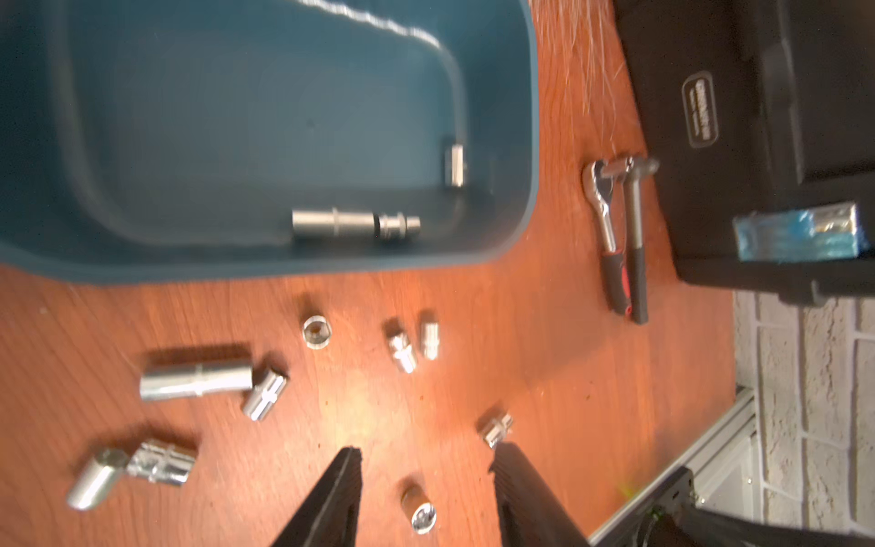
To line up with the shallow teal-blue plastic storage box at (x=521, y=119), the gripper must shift right.
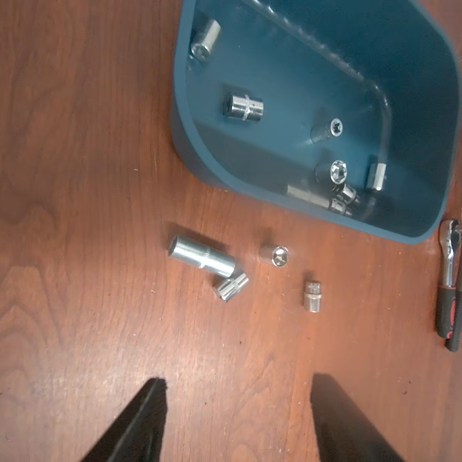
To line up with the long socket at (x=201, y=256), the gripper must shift left.
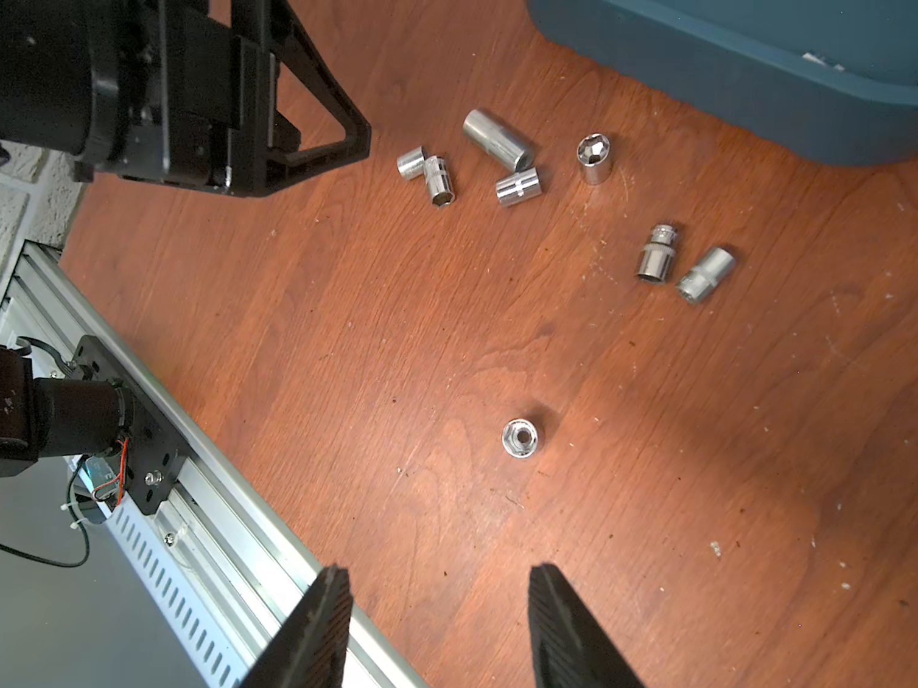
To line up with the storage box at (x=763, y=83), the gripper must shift right.
